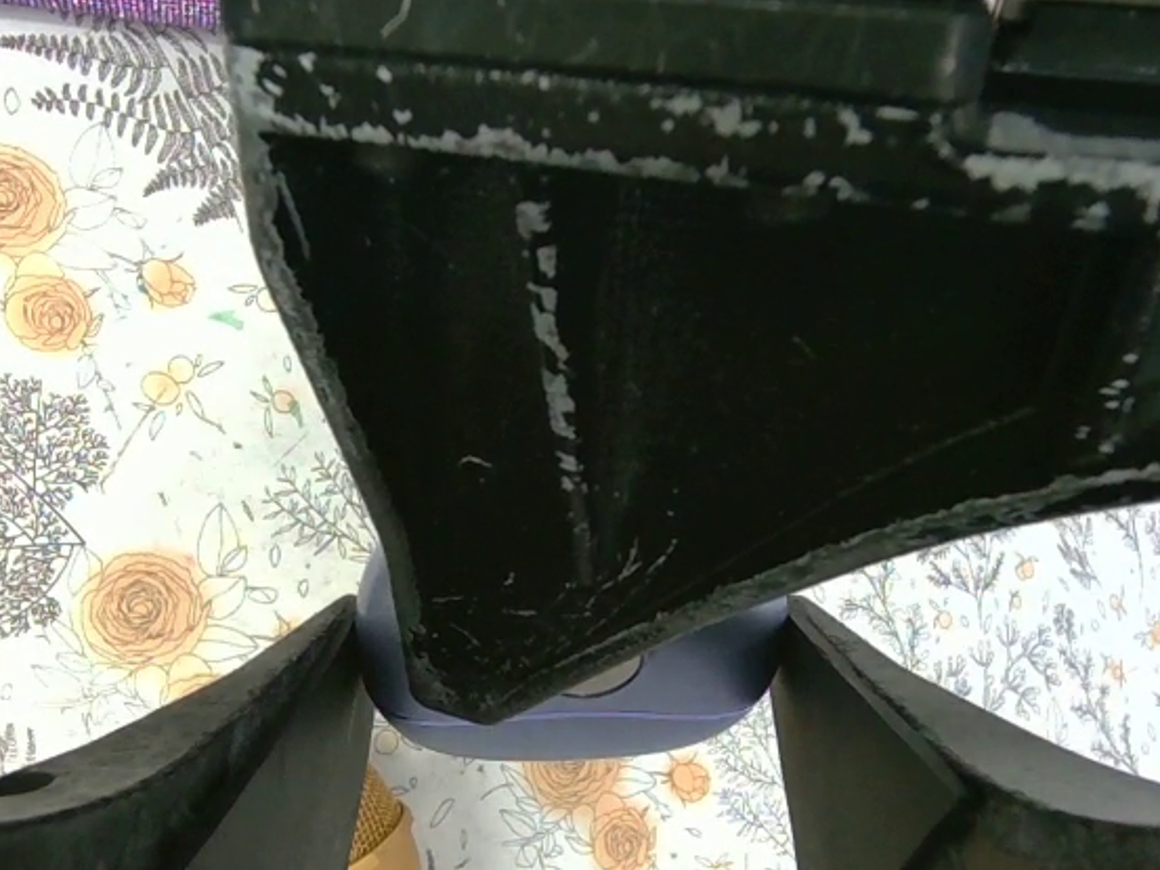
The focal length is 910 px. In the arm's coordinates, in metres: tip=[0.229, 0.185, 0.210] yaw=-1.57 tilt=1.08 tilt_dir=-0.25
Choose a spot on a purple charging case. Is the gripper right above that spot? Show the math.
Purple charging case: pixel (682, 692)
Where the gripper would land: (342, 633)
Offset right in the picture ≈ 0.005 m
Offset up in the picture ≈ -0.011 m
Picture right, in the arm's axes = (cos(yaw), sin(yaw)) = (cos(-1.57), sin(-1.57)) = (0.001, -1.000)
Picture up, in the arm's axes = (-sin(yaw), cos(yaw)) = (1.000, 0.001)
Move = offset right × picture right + offset up × picture up = 0.005 × (0.001, -1.000) + (-0.011) × (1.000, 0.001) = (-0.011, -0.005) m
Goal = tip + move = (0.229, 0.185) + (-0.011, -0.005) = (0.218, 0.180) m
Length of the move = √((-0.011)² + (-0.005)²) = 0.012 m
Lined up (within 0.02 m)? 0.012 < 0.02, so yes
